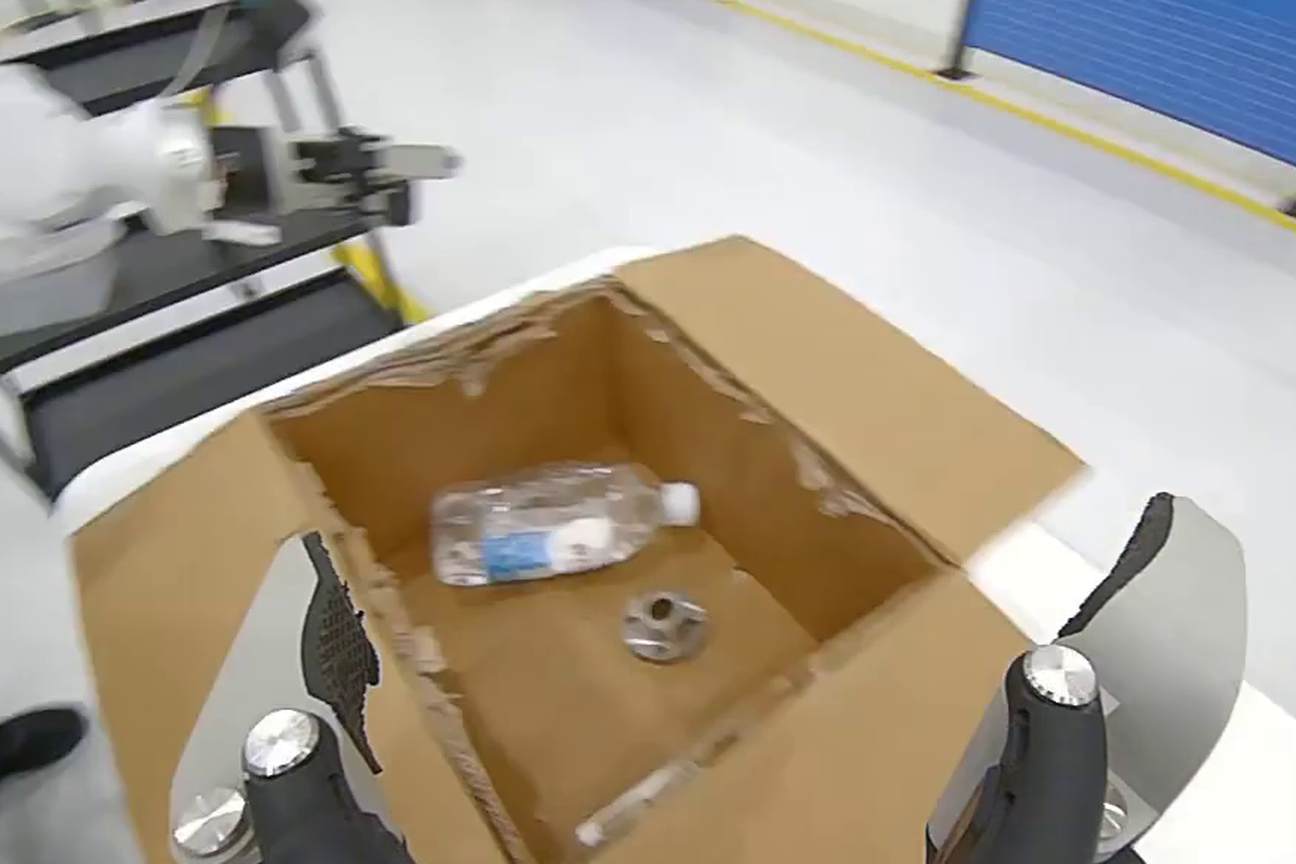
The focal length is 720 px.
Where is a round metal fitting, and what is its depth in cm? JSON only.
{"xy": [666, 620], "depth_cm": 47.2}
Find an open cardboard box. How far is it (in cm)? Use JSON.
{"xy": [863, 360], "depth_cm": 43.9}
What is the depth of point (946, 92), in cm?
280.1
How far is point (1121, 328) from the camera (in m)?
1.82
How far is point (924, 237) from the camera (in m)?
2.07
